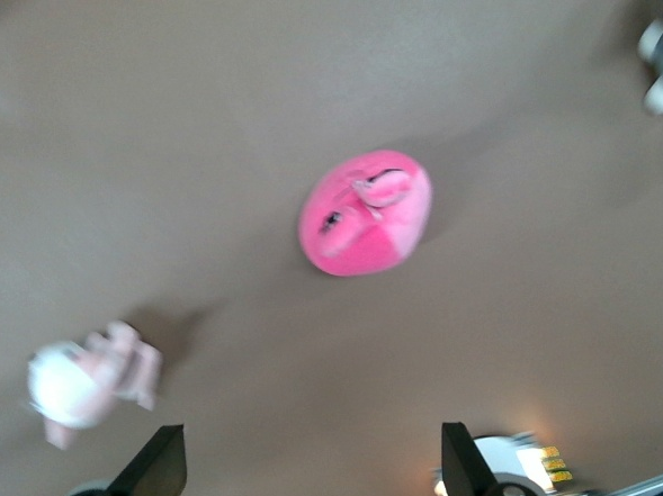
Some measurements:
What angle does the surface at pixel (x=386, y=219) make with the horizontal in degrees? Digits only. 20
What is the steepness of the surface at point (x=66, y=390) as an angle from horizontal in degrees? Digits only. 35
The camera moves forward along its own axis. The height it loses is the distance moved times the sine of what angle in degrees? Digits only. 75
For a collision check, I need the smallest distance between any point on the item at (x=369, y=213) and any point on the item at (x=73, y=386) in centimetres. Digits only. 29.9
